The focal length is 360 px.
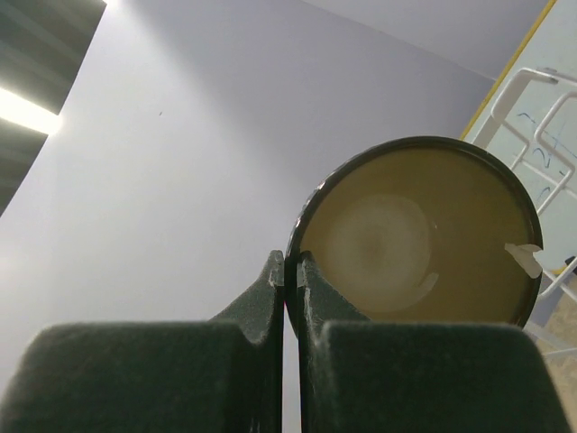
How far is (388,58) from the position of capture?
1.872 feet

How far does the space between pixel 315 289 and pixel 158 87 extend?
0.686 metres

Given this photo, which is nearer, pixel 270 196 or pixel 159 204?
pixel 270 196

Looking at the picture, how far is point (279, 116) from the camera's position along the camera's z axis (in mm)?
606

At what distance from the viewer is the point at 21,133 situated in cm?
179.6

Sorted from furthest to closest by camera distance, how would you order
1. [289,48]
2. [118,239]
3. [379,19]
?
[118,239] > [289,48] > [379,19]

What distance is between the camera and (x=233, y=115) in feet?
2.058

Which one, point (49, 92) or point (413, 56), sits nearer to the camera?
point (413, 56)

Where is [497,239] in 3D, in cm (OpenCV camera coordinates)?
(9.9, 0.9, 17.2)

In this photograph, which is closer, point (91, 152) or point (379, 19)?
point (379, 19)

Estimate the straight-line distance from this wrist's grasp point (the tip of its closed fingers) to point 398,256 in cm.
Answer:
6.4

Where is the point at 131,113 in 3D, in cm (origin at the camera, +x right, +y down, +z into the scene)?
(-31.7, -20.9, 68.1)

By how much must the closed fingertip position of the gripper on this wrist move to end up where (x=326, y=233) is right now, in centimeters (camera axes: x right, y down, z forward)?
(1.6, -1.0, 1.6)

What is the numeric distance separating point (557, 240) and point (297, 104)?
422 millimetres

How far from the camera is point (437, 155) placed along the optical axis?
155mm

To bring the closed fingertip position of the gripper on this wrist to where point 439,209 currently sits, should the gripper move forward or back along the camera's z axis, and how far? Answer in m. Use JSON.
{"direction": "forward", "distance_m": 0.031}

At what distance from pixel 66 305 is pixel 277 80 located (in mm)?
587

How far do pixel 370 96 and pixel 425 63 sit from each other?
99mm

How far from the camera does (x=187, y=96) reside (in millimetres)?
653

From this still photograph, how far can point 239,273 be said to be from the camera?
0.601 metres

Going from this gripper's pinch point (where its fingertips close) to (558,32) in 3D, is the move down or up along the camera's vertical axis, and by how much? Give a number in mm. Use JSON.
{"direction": "up", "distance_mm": 202}

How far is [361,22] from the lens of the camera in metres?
0.575

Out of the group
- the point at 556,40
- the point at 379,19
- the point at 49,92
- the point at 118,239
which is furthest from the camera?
the point at 49,92

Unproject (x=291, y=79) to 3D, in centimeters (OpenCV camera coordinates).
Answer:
(-0.5, -24.3, 60.6)

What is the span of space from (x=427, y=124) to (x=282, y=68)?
0.863ft

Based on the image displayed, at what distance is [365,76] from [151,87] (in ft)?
1.324

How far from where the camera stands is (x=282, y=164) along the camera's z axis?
1.965 ft
